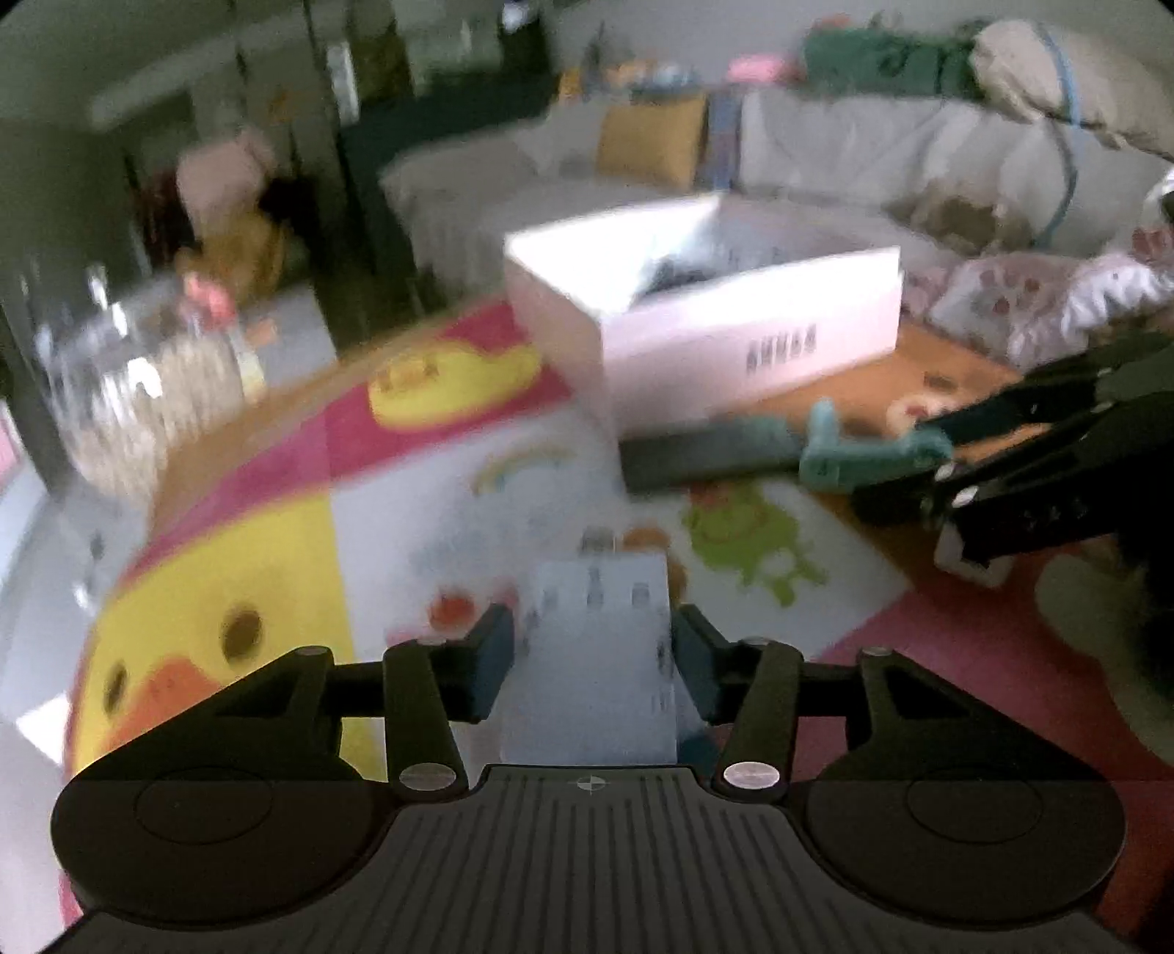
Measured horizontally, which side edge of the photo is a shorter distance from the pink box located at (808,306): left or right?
Right.
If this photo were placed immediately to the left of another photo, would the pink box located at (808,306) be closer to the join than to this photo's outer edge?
Yes.
